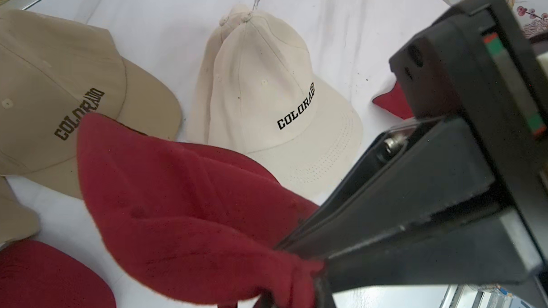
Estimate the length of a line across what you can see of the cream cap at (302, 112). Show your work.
Actual size ≈ 23.8 cm
Endpoints: (201, 63), (360, 141)
Size in the image = √((360 - 201)² + (141 - 63)²) = 177 px
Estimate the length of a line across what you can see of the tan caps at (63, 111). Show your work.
Actual size ≈ 19.5 cm
Endpoints: (40, 184), (91, 26)
Size in the image = √((91 - 40)² + (184 - 26)²) = 166 px
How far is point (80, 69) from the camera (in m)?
0.363
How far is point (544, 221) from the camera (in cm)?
8.3
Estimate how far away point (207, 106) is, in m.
0.387
